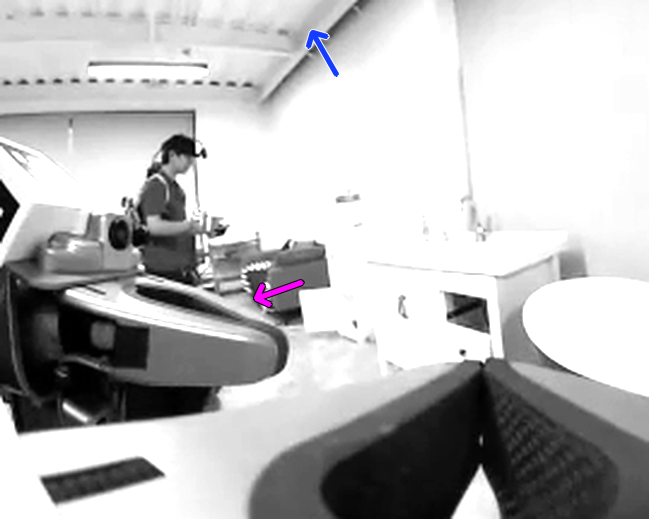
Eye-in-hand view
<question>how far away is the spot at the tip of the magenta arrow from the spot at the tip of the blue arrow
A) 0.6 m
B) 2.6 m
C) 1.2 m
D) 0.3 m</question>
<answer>B)</answer>
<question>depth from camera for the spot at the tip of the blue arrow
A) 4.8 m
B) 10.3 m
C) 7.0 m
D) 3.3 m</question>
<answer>D)</answer>
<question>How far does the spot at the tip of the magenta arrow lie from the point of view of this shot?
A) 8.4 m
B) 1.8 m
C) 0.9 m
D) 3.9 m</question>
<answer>D)</answer>
